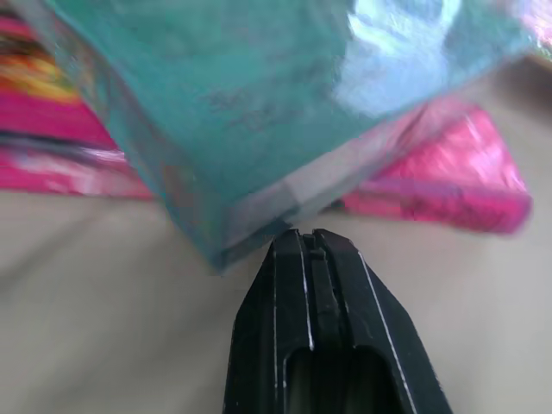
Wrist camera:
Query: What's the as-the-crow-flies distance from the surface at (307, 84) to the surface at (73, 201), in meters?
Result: 0.08 m.
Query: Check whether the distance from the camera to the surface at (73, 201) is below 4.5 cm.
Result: No.
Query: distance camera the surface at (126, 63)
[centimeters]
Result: 8 cm.
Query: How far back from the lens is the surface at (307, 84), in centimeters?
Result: 8 cm.
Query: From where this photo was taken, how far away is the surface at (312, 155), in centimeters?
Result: 7 cm.
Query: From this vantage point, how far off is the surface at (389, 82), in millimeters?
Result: 90 mm.
